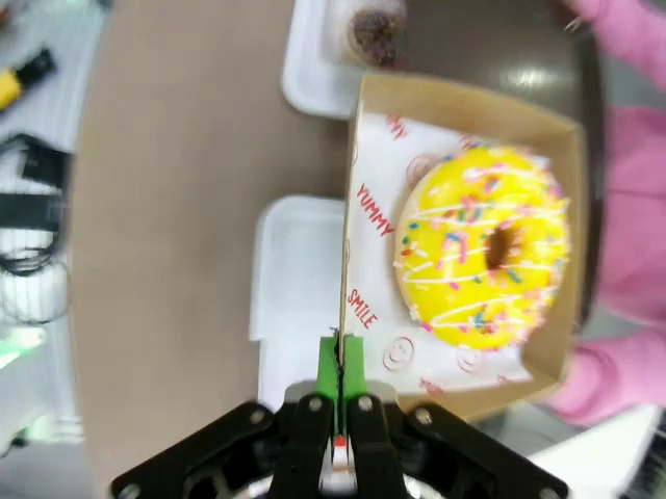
Kindly provide the distance between the spot at pixel <327, 42> and the spot at pixel <35, 321>. Use centimetres. Leave out the unit. -> 64.9
Kindly provide the distance between the spot at pixel <201, 241> and the spot at pixel <471, 171>. Use centimetres. Leave out the unit. -> 35.1
Kindly provide the distance between the spot at pixel <198, 353> and the spot at pixel <139, 431>. Use centimetres. Leave out the unit. -> 16.0
Depth ordering question: the spot at pixel <198, 353> in front of the spot at pixel <471, 171> relative to the camera? -> no
How far into the scene is the spot at pixel <327, 42>, counting from the camera in centimetres? Leave out the unit. -> 43.1
depth of the spot at pixel <150, 406>
Use centimetres. Leave out the unit. -> 44.8
